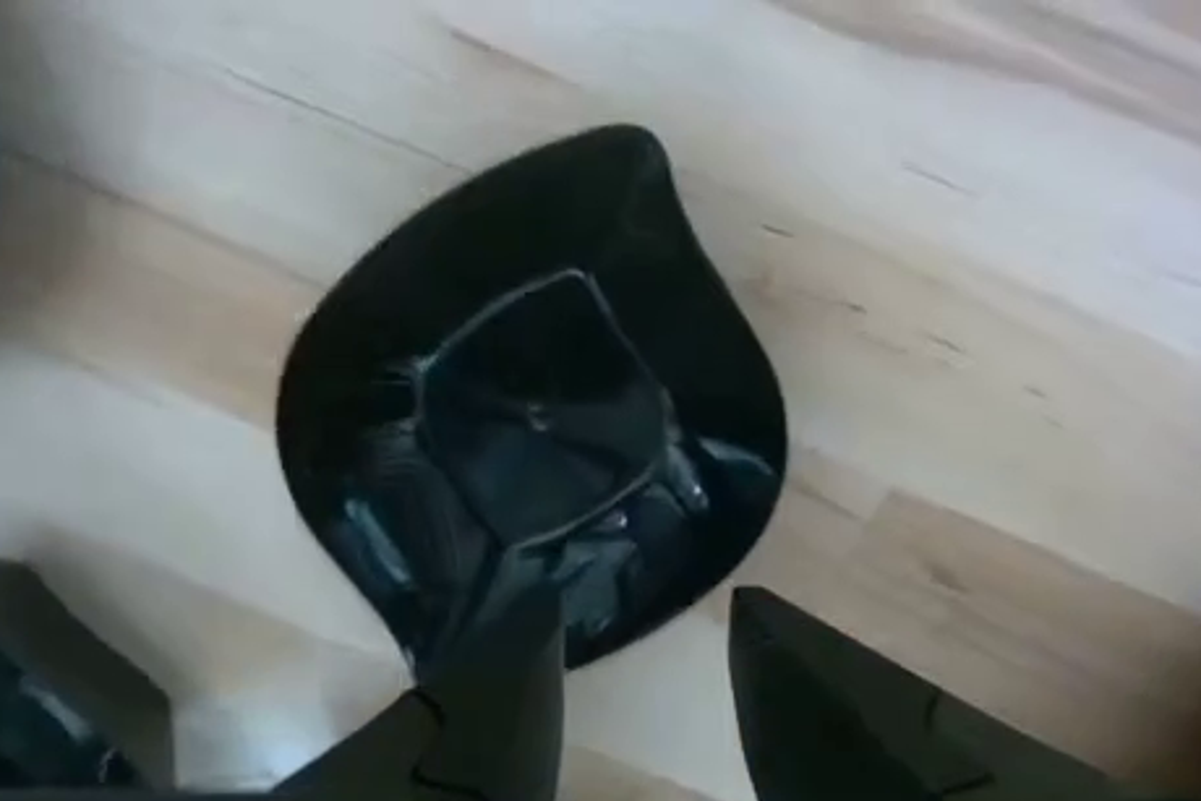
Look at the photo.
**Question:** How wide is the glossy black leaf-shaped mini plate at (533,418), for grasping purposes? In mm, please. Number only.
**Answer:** 89

